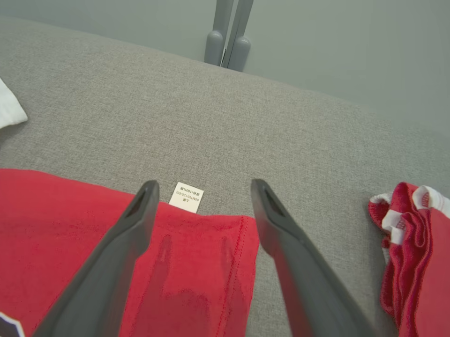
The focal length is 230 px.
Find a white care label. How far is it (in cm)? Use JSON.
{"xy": [187, 197], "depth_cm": 21.0}
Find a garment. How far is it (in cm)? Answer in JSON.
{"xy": [1, 230], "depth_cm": 17.1}
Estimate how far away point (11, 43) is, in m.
0.289
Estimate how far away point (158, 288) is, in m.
0.174
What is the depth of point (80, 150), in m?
0.221
